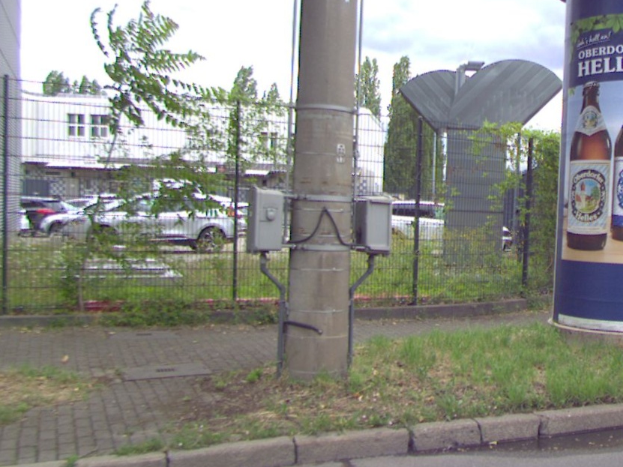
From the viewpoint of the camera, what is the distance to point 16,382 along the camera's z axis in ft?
20.7

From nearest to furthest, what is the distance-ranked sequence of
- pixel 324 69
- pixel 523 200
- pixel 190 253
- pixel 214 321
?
pixel 324 69 < pixel 214 321 < pixel 190 253 < pixel 523 200

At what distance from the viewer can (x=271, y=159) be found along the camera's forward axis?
73.5 meters

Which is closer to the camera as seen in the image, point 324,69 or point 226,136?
point 324,69

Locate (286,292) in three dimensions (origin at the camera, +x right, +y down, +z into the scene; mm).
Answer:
(-195, 483, 6453)

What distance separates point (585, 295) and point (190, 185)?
192 inches

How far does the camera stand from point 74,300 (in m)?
9.08

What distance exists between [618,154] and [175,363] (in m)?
4.83

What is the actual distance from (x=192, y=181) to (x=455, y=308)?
3908 millimetres

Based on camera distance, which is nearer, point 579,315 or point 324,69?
point 324,69

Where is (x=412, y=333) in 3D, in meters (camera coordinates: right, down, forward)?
(1.11, 1.05, 8.10)

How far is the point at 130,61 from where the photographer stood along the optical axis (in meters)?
9.33

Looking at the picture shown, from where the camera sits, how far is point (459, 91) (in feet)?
45.8

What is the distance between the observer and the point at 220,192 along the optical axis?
9532mm

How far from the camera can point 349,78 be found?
20.7 ft

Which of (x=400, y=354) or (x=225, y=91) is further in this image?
(x=225, y=91)

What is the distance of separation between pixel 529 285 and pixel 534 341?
440 cm

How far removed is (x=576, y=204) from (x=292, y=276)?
337 cm

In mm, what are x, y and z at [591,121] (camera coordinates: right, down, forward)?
(2971, -1153, 7564)

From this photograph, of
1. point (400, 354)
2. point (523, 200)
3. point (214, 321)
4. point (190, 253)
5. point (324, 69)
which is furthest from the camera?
point (523, 200)

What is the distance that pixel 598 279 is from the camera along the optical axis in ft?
24.6

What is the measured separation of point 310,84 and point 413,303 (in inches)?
186

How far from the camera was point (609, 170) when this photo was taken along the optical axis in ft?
24.4
